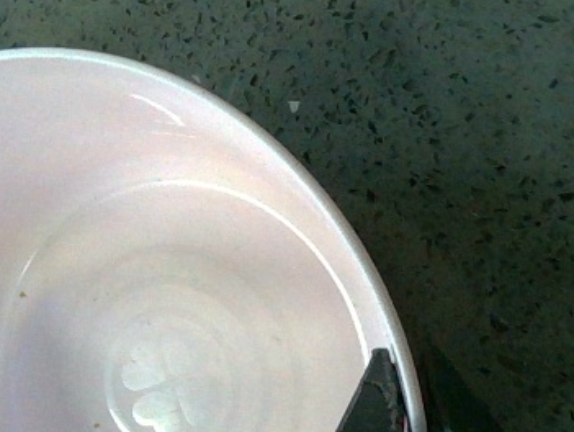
For this image, determine the depth of the surface at (120, 393). Measure in millimetres. Just the number. 144
For this image, determine the depth of the surface at (152, 382). Measure in millimetres. Just the number. 141
For this image, determine the depth of the surface at (427, 223). Measure in millimetres. Just the number. 135
For this image, determine the depth of the surface at (414, 12). Measure in millimetres. Just the number. 144
